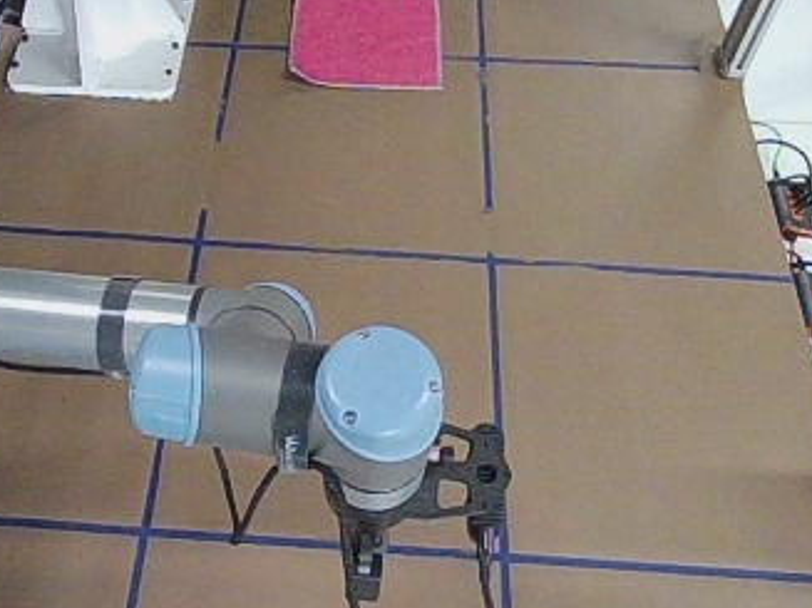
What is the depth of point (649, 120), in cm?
139.1
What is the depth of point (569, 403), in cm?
111.8
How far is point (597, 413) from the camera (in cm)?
110.8
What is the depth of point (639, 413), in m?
1.109
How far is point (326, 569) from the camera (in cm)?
99.9
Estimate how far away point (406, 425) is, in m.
0.525
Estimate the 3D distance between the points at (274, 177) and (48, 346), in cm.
66.0
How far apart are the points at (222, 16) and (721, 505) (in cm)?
104.6
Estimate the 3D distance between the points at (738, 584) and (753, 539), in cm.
5.8
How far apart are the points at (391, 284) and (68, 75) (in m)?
0.616
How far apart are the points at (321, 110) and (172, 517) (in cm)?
66.2
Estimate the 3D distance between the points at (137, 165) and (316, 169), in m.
0.261
